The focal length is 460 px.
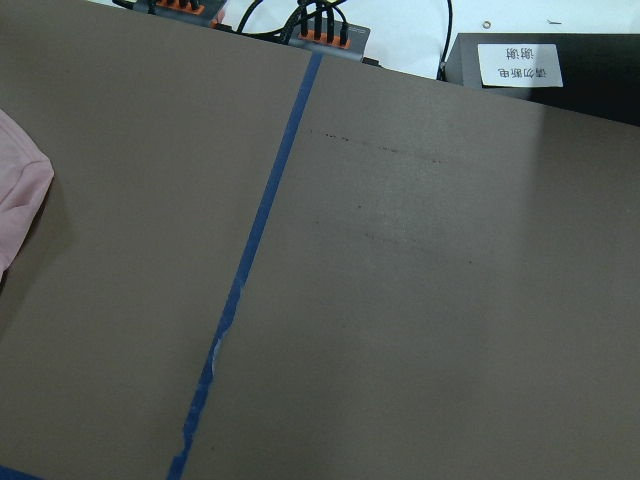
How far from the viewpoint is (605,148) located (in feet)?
1.32

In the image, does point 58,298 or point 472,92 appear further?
point 472,92

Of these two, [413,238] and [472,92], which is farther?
[472,92]

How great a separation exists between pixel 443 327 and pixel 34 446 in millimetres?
317

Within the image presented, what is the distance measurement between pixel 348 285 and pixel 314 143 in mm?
128

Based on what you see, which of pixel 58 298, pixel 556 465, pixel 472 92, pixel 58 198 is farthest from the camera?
pixel 472 92

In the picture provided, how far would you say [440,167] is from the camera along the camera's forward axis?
1.302ft

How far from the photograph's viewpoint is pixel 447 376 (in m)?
0.35

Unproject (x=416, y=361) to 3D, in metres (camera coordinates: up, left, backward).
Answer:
(-0.094, -0.073, -0.353)

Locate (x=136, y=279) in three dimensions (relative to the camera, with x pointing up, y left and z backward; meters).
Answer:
(-0.033, 0.148, -0.371)

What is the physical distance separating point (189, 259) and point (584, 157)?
0.35 metres

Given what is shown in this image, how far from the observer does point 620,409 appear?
0.34 m

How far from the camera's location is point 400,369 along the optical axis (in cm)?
35.2

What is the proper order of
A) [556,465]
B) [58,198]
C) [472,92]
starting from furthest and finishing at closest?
[472,92] > [58,198] > [556,465]

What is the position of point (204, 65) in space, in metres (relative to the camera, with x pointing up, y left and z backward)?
(0.159, 0.107, -0.425)

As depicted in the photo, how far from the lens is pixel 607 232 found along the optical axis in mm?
381

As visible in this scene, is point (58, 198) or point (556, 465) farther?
point (58, 198)

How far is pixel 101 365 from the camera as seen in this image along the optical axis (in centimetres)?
35.3

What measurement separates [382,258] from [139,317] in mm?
198

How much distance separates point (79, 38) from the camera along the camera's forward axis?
1.422 ft

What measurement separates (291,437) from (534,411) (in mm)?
181

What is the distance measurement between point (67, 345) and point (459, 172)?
346 millimetres

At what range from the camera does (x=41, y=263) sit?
375 millimetres
